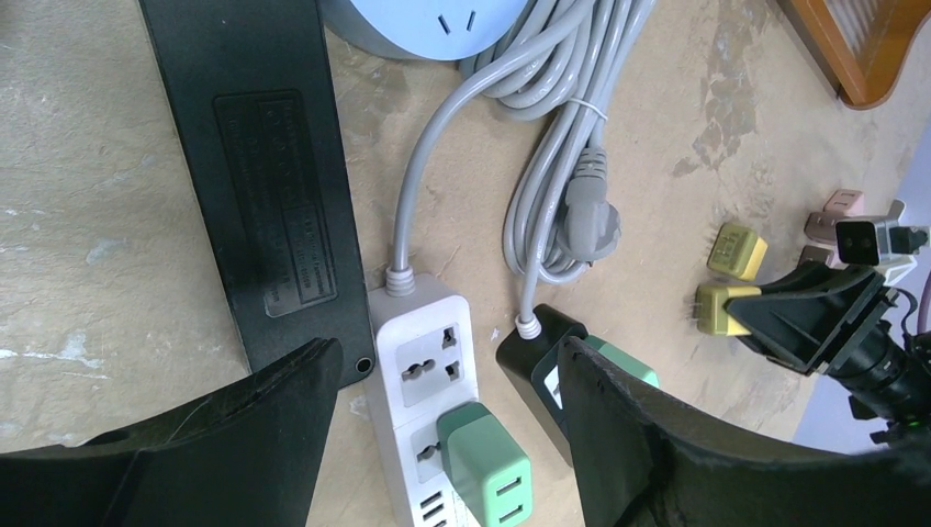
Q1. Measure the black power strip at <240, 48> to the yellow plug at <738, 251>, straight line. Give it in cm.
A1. 39 centimeters

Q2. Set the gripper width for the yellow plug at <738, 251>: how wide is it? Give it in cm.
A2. 4 centimeters

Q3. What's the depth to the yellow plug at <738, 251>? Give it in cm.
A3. 40 centimeters

